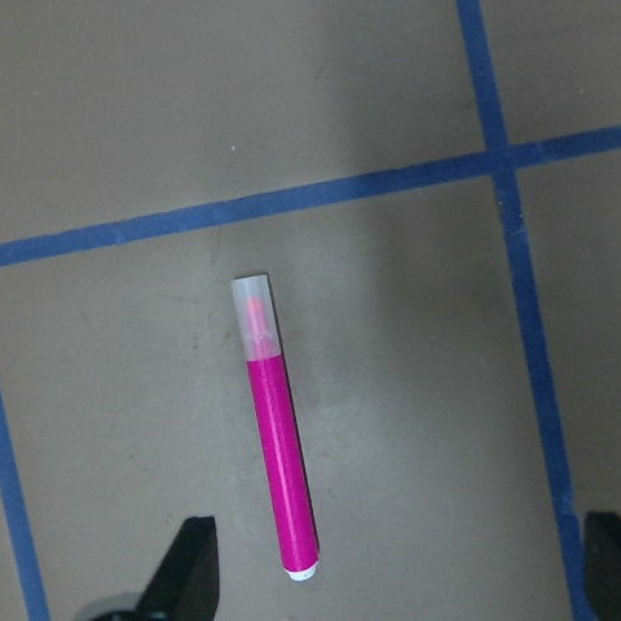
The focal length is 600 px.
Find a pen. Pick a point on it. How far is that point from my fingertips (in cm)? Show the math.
Where the fingertips would meet: pixel (396, 528), depth ≈ 16.0 cm
Pen: pixel (278, 446), depth ≈ 25.6 cm
Forward = object depth - fingertip depth = 25.6 - 16.0 = 9.6 cm
Right of the fingertips ≈ -4.3 cm
Down from the fingertips ≈ 0.0 cm
Distance = sqrt(forward^2 + right^2 + down^2) = sqrt(9.6^2 + (-4.3)^2 + 0.0^2) = 10.5 cm
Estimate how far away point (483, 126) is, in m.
0.256
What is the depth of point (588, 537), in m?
0.142
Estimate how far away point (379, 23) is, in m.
0.254
